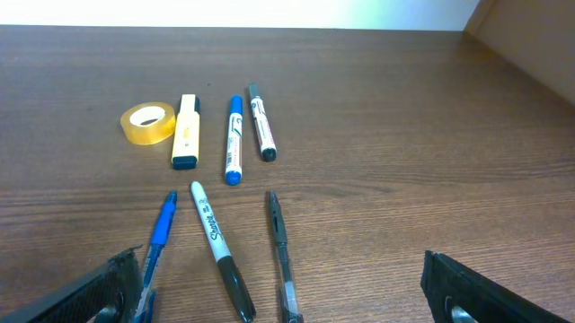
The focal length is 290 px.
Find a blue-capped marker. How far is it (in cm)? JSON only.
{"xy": [234, 130], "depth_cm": 32.4}
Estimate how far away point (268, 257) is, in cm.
23.9
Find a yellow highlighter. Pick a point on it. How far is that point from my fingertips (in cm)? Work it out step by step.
Where the fingertips would meet: pixel (284, 267), depth ≈ 9.5 cm
Yellow highlighter: pixel (186, 135), depth ≈ 31.0 cm
Forward = object depth − fingertip depth = 31.0 − 9.5 = 21.5 cm
Right of the fingertips ≈ -10.5 cm
Down from the fingertips ≈ -6.1 cm
Distance = √(forward² + right² + down²) = √(21.5² + (-10.5)² + (-6.1)²) = 24.7 cm
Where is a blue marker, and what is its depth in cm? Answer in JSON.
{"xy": [163, 229], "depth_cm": 24.0}
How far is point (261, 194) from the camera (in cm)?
28.4
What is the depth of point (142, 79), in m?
0.410
